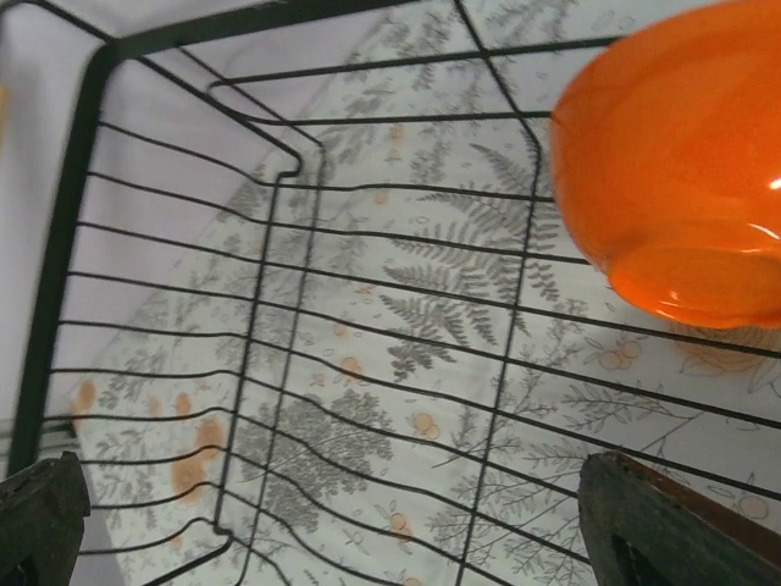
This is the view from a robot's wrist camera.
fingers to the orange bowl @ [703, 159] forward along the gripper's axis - 7.5cm.
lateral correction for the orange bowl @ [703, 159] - Right.
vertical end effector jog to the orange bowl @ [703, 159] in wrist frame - Up 4.4cm.
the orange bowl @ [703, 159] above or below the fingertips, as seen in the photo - Above.
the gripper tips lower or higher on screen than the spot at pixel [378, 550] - Higher.
